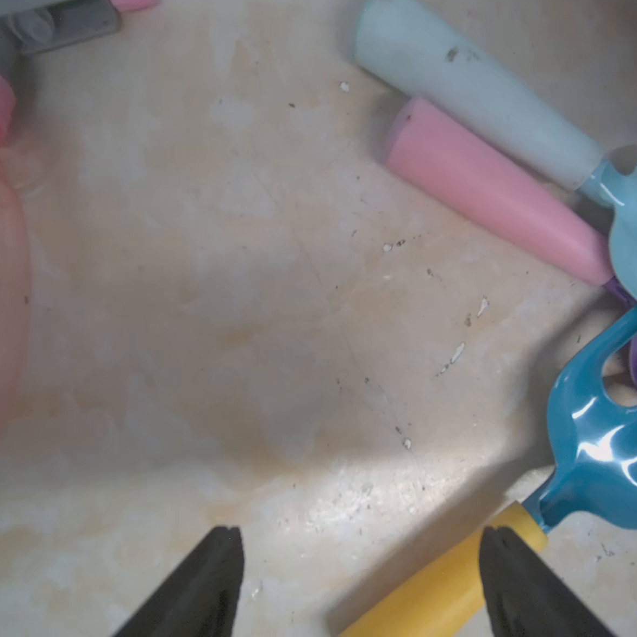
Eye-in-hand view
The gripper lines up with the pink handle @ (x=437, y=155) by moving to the right.
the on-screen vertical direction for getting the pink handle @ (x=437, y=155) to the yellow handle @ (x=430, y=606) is down
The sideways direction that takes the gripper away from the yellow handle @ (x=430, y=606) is left.
